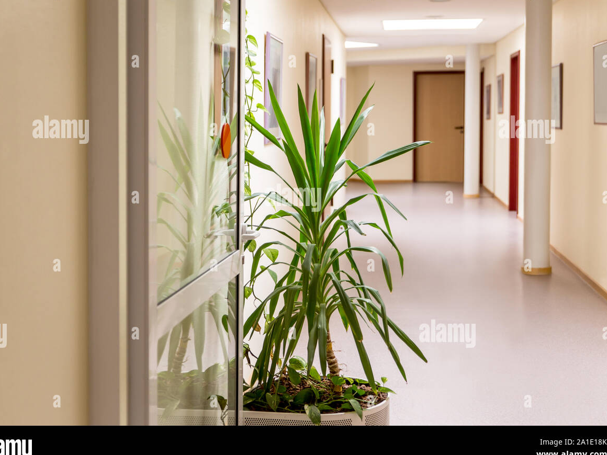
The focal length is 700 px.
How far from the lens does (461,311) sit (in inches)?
209

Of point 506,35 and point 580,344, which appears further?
point 506,35

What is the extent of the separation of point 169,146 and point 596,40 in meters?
5.43

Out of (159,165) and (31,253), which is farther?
(159,165)

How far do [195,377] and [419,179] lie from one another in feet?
49.5

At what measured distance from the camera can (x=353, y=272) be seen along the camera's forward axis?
6.94 m

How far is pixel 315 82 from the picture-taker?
7023 mm

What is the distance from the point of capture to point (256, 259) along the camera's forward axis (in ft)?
9.16

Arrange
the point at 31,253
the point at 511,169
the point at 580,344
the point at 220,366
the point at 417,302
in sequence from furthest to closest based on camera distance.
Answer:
1. the point at 511,169
2. the point at 417,302
3. the point at 580,344
4. the point at 220,366
5. the point at 31,253

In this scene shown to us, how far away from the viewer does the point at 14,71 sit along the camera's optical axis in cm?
122

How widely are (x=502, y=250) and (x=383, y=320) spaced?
560 cm

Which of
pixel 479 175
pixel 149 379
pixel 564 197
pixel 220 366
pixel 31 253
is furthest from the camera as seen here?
pixel 479 175

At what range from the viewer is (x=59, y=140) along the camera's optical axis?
1.36 m

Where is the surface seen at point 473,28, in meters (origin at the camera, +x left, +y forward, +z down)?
(-2.56, 10.54, -3.00)

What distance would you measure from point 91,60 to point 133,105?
0.40 feet

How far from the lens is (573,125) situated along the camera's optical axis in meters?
7.01

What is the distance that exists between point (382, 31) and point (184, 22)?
9.64m

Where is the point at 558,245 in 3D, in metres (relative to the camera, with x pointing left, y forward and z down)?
(-2.79, 7.69, 0.20)

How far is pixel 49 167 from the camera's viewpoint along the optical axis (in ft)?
4.39

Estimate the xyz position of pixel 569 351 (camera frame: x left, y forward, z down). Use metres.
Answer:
(-1.65, 4.37, 0.77)

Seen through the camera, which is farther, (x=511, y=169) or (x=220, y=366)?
(x=511, y=169)

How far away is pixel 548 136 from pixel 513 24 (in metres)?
4.11
